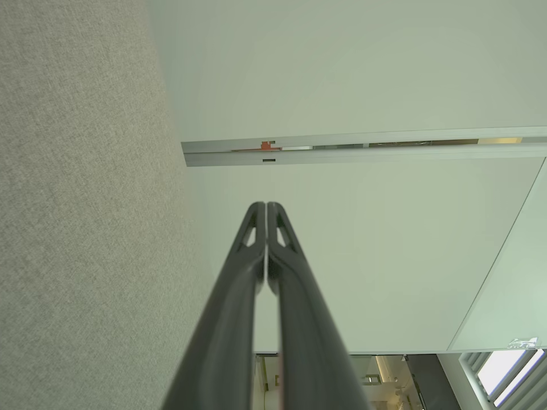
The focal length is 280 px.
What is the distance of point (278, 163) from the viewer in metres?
0.759

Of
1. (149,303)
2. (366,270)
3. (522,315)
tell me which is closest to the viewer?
(149,303)

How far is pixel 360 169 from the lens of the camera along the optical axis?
0.769 meters

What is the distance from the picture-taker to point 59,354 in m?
0.171

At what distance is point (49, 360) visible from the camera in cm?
16.3

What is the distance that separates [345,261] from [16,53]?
3.136 feet

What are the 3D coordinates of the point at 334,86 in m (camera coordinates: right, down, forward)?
(0.142, -0.278, 0.643)

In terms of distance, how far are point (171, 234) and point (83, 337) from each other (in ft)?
0.555

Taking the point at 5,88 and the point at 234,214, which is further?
the point at 234,214

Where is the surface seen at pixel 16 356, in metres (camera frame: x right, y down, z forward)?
(-0.143, 0.085, 0.142)

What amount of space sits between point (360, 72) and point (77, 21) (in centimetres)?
57.9

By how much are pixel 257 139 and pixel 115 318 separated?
1.861ft

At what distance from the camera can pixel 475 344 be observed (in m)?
1.271

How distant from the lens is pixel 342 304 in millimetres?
1102

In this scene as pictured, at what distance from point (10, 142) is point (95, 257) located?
0.100 metres

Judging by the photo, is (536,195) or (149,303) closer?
(149,303)

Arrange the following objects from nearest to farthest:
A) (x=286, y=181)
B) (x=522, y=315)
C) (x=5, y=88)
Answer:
(x=5, y=88) → (x=286, y=181) → (x=522, y=315)

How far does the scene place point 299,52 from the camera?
60.2 centimetres

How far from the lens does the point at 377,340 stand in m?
1.236

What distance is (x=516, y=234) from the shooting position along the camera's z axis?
2.973 feet

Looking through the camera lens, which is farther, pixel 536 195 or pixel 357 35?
pixel 536 195

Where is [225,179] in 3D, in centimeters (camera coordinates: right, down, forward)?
(-13.5, -7.7, 78.5)

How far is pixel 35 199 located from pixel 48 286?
5.5 centimetres
